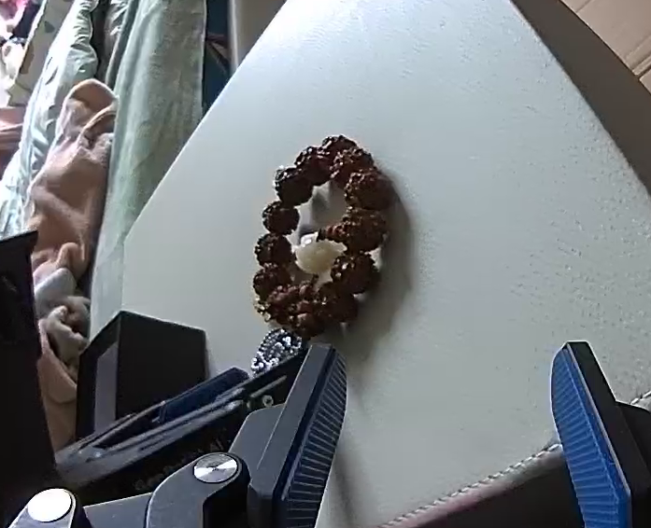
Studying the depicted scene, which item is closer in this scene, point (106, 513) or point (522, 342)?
point (106, 513)

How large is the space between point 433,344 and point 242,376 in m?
0.140

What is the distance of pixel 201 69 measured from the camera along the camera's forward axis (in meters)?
0.885

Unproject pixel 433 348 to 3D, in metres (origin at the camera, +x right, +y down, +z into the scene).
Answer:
(0.037, 0.030, 0.199)

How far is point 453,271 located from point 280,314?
0.094 m

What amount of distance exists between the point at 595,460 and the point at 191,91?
841mm

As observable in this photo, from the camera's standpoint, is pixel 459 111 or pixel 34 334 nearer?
pixel 34 334

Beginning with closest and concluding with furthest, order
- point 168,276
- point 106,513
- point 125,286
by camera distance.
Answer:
1. point 106,513
2. point 168,276
3. point 125,286

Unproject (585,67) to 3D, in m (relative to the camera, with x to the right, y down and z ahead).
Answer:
(0.103, -0.080, 0.207)

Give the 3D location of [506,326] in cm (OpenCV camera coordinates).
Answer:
(5.6, 2.0, 17.3)

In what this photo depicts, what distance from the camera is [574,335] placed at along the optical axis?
0.150 metres

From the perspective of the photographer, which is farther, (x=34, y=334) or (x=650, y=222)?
(x=34, y=334)

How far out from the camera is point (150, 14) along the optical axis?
922 mm

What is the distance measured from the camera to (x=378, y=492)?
0.204 meters

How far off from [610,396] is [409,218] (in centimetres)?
14.3

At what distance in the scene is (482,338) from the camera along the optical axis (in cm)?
18.1

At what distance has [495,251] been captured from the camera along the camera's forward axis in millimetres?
184

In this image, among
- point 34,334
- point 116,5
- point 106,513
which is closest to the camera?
point 106,513

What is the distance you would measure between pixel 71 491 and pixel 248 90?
31.5cm

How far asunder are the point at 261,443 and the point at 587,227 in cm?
11.3

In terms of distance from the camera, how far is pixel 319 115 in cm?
30.9

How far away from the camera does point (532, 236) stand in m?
0.172

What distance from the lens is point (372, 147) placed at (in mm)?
259
